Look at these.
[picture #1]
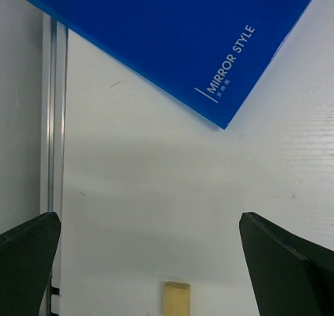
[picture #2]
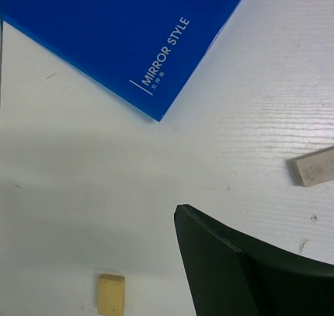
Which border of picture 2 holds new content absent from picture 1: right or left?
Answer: right
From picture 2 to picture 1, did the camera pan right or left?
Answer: left
